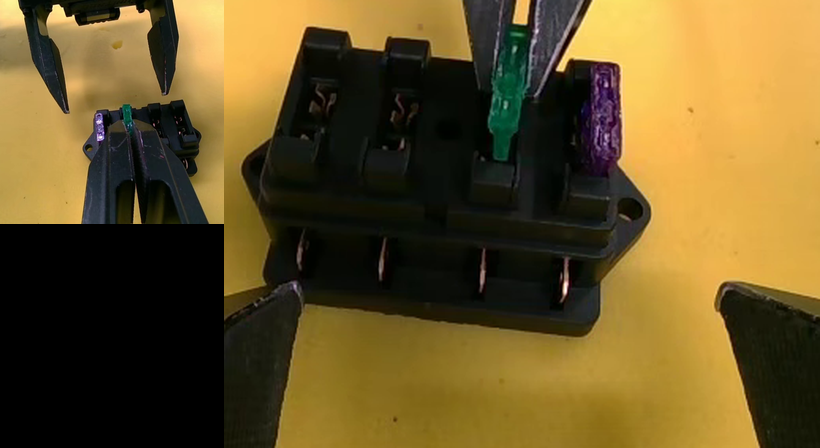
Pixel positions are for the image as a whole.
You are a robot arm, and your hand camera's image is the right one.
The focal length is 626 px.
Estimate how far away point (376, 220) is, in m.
0.110
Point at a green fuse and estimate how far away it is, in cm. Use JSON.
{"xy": [504, 94], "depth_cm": 10.1}
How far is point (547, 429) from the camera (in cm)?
11.6
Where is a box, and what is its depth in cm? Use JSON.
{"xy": [449, 187], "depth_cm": 10.6}
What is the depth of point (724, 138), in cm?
14.8
